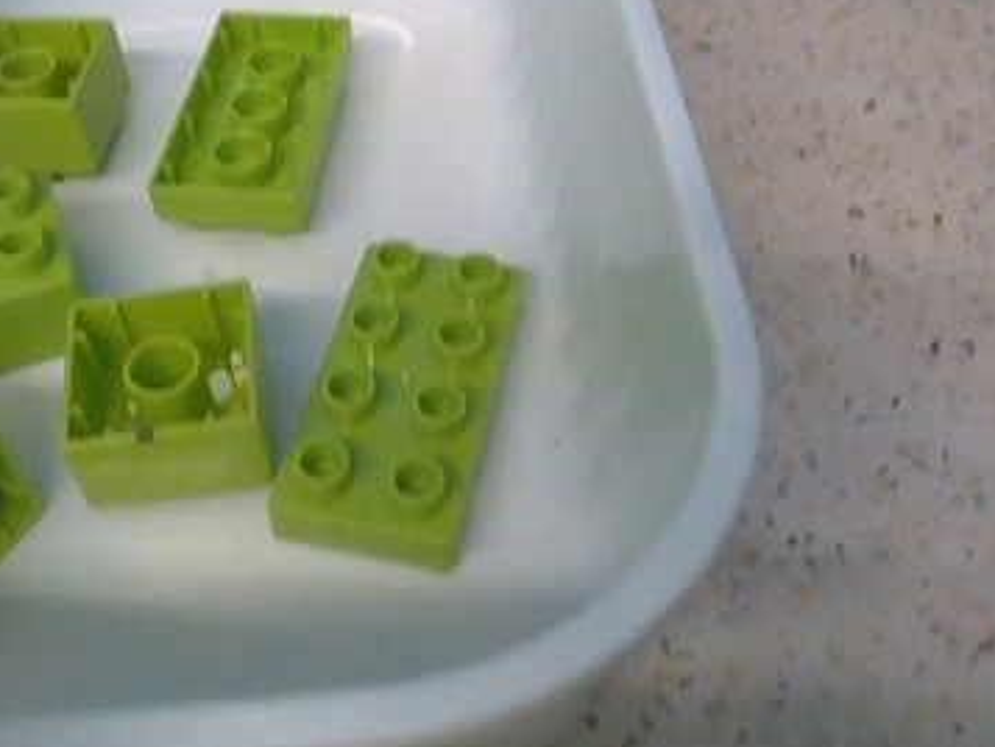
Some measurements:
A grasp on one of the green bricks requires a jaw opening of about 1.2 inches.
The depth of the green bricks is 7.6 inches.
